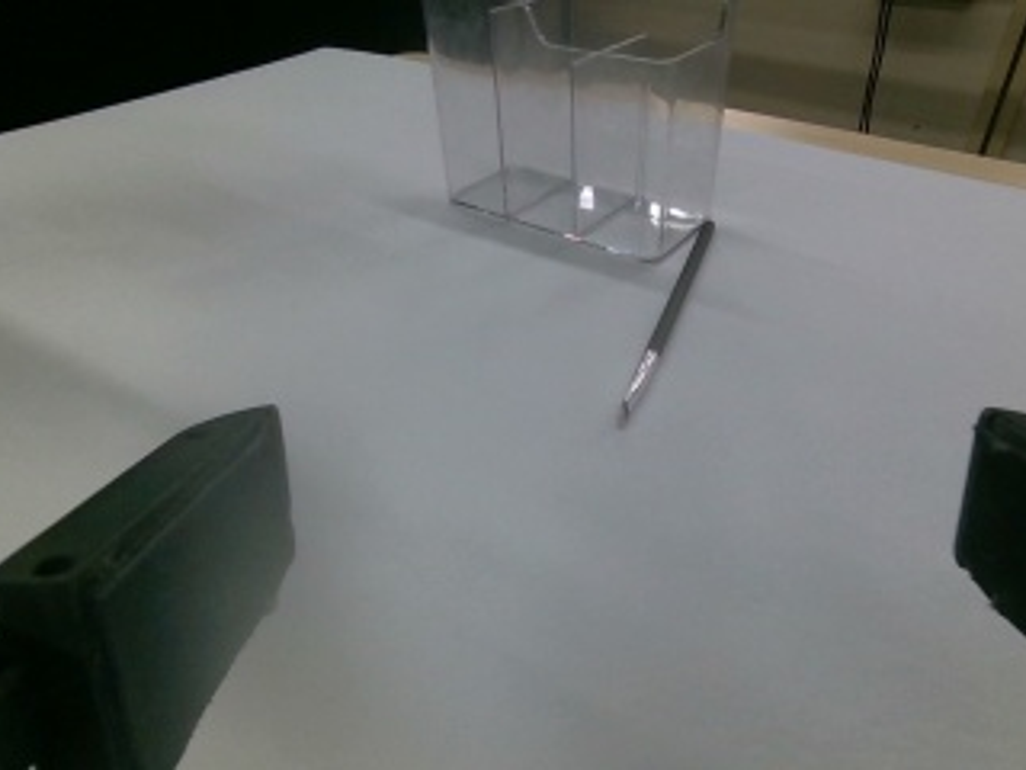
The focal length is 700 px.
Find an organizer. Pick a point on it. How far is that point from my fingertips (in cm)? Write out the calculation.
Where the fingertips would meet: pixel (614, 435), depth ≈ 11.2 cm
Organizer: pixel (578, 81), depth ≈ 27.6 cm
Ahead = object depth - fingertip depth = 27.6 - 11.2 = 16.4 cm
Right of the fingertips ≈ -0.1 cm
Down from the fingertips ≈ -12.9 cm
Distance = √(ahead² + right² + down²) = √(16.4² + (-0.1)² + (-12.9)²) = 20.9 cm
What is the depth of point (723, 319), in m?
0.27
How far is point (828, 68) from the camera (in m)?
1.37
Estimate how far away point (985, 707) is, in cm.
15.0
